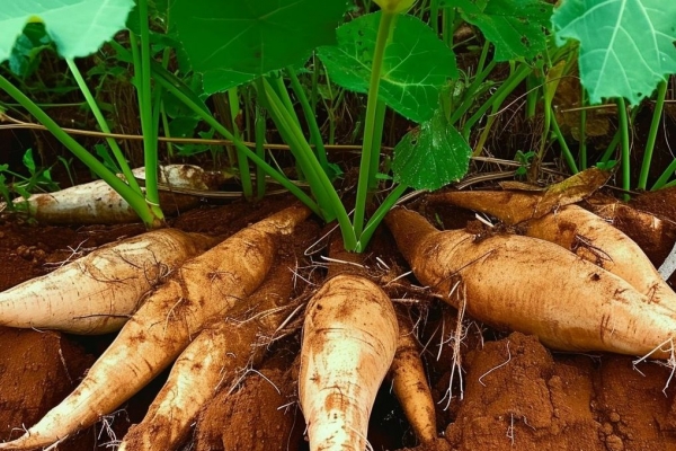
i need the depth for the large green leaf @ column 400, row 63
=> 86.2 cm
Longest visible extent of the green stem @ column 371, row 120?
=> 20.5 cm
